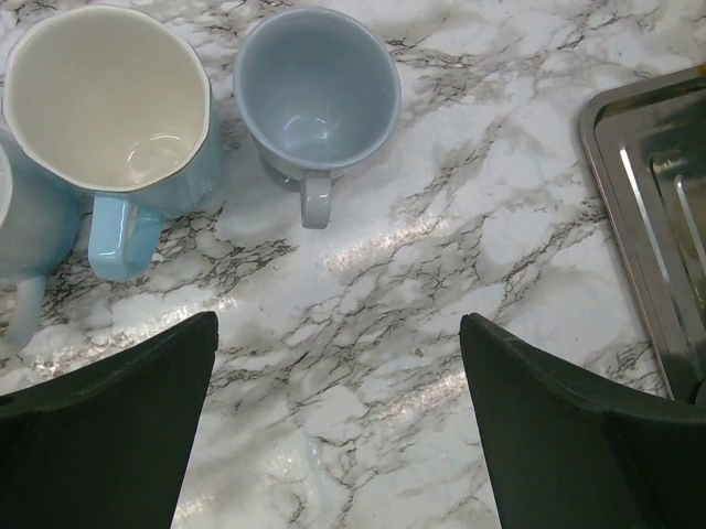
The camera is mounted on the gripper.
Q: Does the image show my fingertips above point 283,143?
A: no
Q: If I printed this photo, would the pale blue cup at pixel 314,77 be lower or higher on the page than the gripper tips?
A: higher
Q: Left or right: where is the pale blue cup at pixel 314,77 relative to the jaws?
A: left
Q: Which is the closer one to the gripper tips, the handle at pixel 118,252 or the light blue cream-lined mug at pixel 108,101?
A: handle
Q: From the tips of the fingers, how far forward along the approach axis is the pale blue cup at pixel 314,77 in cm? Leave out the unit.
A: 16.4
